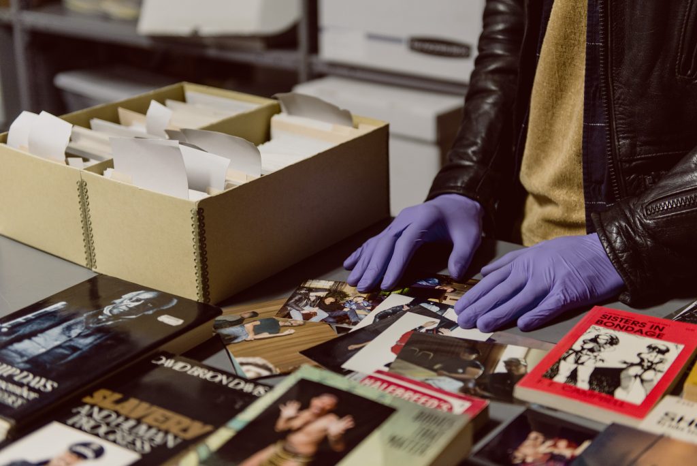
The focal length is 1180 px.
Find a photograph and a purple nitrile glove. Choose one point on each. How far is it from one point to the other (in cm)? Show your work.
Photograph: pixel (466, 365), depth ≈ 116.1 cm
Purple nitrile glove: pixel (540, 285), depth ≈ 128.2 cm
Offset across the image ≈ 11.8 cm
Depth offset = 128.2 − 116.1 = 12.1 cm
Distance = √(offset across the image² + depth offset²) = √(11.8² + 12.1²) = 16.9 cm
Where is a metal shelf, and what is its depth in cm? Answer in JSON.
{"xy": [385, 78], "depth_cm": 232.1}
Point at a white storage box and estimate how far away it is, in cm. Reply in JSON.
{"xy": [406, 128], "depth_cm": 215.7}
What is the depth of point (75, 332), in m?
1.19
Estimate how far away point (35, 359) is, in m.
1.15
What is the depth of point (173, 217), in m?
1.26
